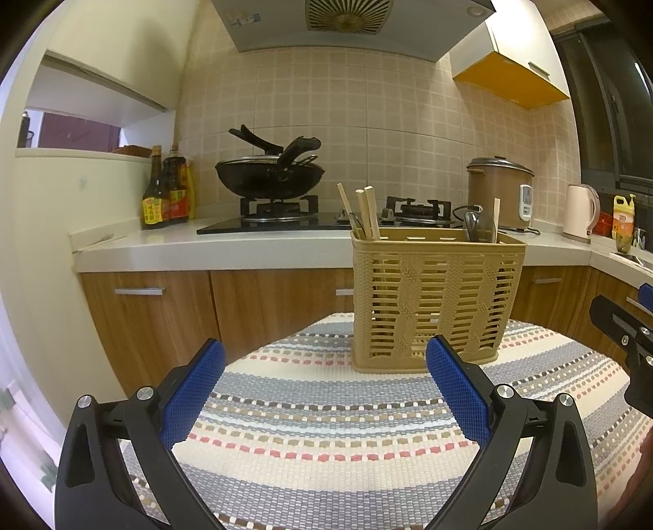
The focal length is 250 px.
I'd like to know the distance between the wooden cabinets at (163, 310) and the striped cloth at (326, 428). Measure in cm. 41.1 centimeters.
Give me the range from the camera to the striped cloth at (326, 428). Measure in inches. 7.3 inches.
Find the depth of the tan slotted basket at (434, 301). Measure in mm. 217 millimeters.
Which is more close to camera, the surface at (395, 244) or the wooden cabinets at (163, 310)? The surface at (395, 244).
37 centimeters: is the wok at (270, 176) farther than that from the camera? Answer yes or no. Yes.
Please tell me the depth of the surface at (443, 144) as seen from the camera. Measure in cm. 89.8 centimeters.
